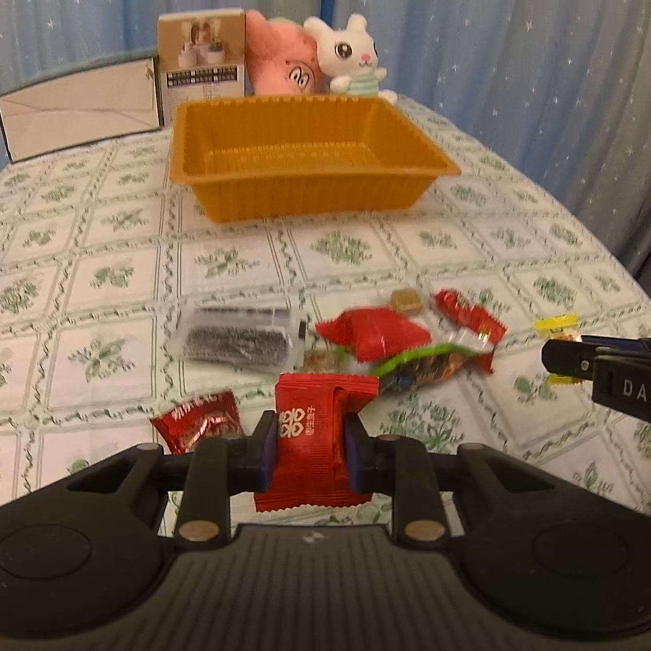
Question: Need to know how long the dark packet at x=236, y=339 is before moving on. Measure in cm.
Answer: 8.4 centimetres

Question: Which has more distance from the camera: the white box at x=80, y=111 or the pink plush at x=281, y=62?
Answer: The pink plush

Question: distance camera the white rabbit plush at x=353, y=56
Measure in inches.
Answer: 19.3 inches

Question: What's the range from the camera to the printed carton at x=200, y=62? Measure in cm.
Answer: 46.1 centimetres

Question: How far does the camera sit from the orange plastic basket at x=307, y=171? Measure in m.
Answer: 0.299 metres

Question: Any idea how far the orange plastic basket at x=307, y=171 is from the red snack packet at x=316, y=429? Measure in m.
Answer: 0.232 metres

